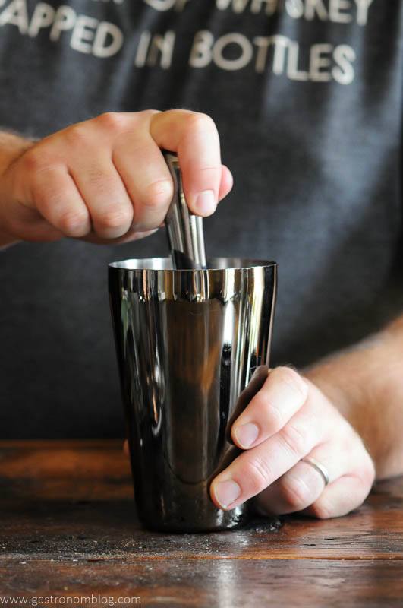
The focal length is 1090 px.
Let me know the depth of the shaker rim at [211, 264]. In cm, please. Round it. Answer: 61cm.
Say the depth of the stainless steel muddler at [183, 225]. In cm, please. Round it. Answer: 57cm.
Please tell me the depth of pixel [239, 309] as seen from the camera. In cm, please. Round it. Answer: 55cm.
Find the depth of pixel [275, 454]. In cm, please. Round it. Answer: 58cm.
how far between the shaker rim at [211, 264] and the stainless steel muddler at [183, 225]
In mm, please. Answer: 47mm.
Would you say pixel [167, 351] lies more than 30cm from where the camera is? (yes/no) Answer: Yes.
